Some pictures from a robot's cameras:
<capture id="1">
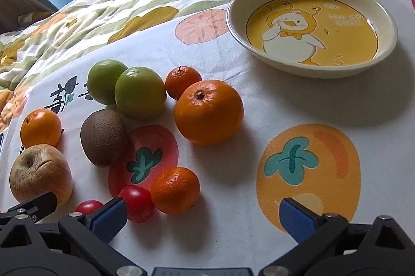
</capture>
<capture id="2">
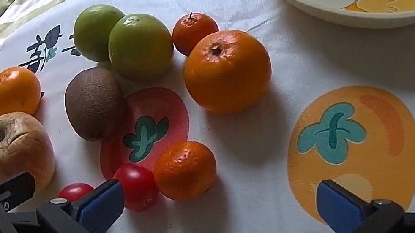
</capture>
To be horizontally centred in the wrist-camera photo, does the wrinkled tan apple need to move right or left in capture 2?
Right.
